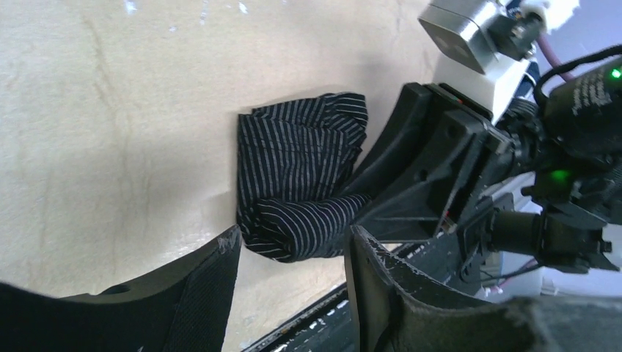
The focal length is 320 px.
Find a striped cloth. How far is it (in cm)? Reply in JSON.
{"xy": [301, 136], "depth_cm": 23.5}
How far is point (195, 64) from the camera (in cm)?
19.2
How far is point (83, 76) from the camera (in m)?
0.155
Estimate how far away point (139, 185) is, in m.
0.174
